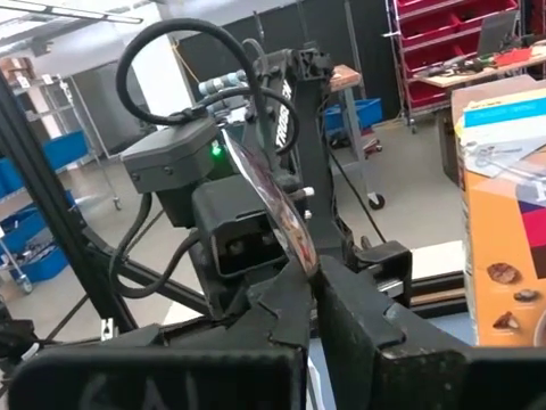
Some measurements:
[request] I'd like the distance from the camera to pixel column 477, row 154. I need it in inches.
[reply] 11.3 inches
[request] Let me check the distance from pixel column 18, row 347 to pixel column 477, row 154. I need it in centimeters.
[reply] 77.0 centimeters
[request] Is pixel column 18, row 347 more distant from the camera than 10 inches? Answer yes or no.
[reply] Yes
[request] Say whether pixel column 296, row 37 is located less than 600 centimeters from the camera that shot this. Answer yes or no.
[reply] Yes
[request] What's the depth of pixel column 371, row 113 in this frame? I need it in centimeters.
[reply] 384.3 centimeters
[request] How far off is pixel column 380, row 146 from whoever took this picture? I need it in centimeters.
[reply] 400.4 centimeters
